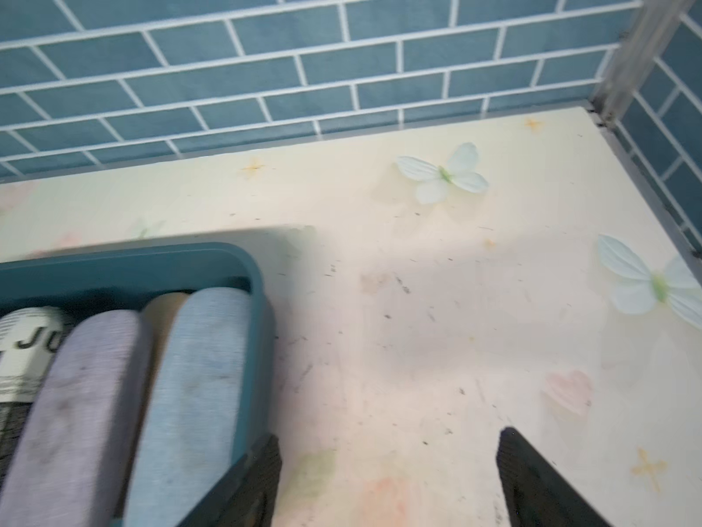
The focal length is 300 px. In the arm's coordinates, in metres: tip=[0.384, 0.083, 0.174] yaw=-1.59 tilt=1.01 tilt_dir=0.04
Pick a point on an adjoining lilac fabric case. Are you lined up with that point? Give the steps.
Adjoining lilac fabric case: at (62, 487)
Where the gripper would land if it went straight down: (395, 453)
Offset right in the image ≈ -0.190 m
Offset up in the image ≈ -0.020 m
Image right, in the arm's axes = (cos(yaw), sin(yaw)) = (cos(-1.59), sin(-1.59)) = (-0.019, -1.000)
Image up, in the arm's axes = (-sin(yaw), cos(yaw)) = (1.000, -0.019)
Move = offset right × image right + offset up × image up = -0.190 × (-0.019, -1.000) + (-0.020) × (1.000, -0.019) = (-0.016, 0.190) m
Goal = tip + move = (0.384, 0.083) + (-0.016, 0.190) = (0.368, 0.273) m
Length of the move = √((-0.016)² + 0.190²) = 0.191 m
Lined up (within 0.02 m)? 0.191 ≥ 0.02, so no
